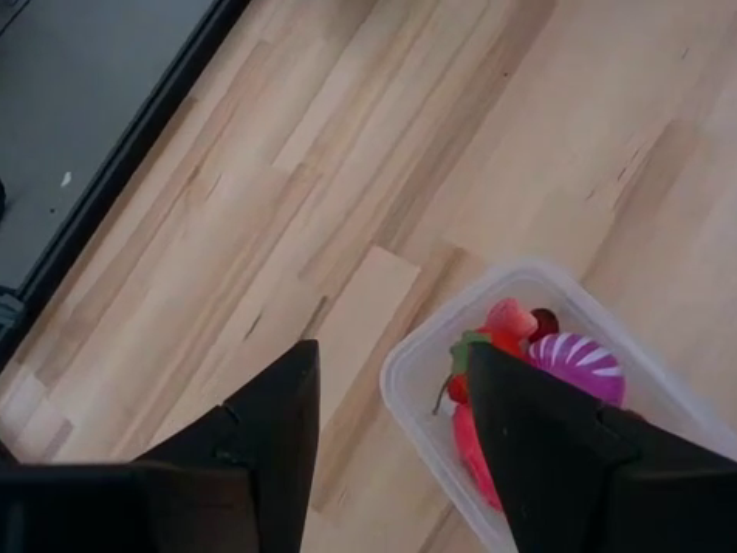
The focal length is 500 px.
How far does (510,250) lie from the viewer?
0.34m

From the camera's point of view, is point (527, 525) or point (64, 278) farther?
point (64, 278)

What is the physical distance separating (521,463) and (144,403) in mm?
370

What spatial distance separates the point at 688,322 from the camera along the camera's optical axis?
298 millimetres

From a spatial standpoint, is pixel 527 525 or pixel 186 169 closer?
pixel 527 525

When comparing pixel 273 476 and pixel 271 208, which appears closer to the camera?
pixel 273 476

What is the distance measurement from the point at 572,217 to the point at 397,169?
0.13m

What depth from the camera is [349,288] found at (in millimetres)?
365

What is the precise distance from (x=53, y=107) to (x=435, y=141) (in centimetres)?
201.9

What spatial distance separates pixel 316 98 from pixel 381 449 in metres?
0.29

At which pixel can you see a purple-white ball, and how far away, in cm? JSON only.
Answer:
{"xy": [578, 367], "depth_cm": 26.2}

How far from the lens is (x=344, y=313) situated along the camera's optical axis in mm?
360

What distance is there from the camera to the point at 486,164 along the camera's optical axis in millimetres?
364

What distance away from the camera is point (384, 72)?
0.41 m

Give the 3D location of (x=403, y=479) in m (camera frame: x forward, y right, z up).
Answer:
(0.315, 0.022, -0.128)

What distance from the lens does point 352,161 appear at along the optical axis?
39.8 centimetres

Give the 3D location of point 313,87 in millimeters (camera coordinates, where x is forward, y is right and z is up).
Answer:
(432, -48, 163)

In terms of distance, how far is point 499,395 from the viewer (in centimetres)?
8.8
